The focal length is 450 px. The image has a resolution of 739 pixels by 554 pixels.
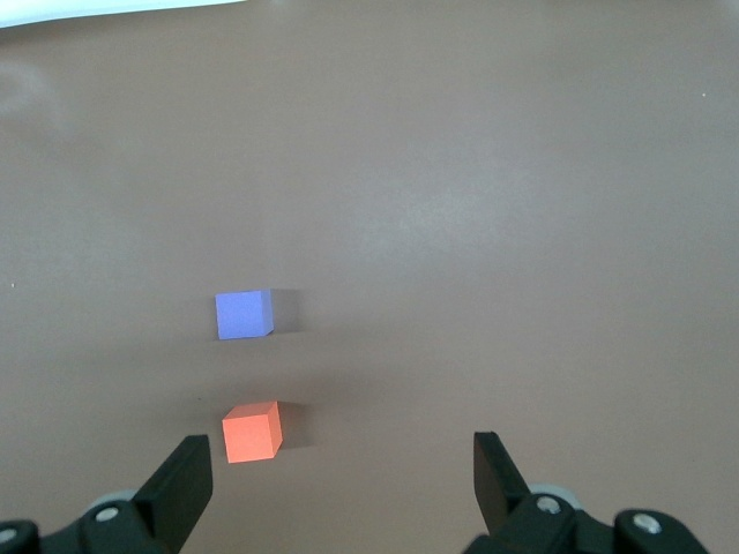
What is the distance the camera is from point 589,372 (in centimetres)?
64.7

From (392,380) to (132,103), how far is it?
54.0 cm

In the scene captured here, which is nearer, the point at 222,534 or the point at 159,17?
the point at 159,17

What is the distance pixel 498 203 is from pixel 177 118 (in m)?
0.47

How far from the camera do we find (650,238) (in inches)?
25.05

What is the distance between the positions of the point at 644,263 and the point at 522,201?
0.20 m

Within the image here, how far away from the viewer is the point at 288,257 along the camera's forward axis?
63.8cm

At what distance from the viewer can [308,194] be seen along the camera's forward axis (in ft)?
2.08

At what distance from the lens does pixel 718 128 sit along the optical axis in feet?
2.06

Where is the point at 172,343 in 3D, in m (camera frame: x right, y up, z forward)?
(-0.289, -0.094, 0.644)

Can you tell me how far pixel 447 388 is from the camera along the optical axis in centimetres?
64.9

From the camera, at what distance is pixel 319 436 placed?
652mm

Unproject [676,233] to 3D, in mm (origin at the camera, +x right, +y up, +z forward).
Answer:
(436, 65, 636)

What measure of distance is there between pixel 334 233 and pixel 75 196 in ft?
1.22

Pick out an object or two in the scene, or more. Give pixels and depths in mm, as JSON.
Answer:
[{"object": "orange cube", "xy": [254, 432], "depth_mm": 592}, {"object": "purple cube", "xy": [245, 313], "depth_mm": 580}]

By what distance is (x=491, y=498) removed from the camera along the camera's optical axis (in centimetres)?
12.9
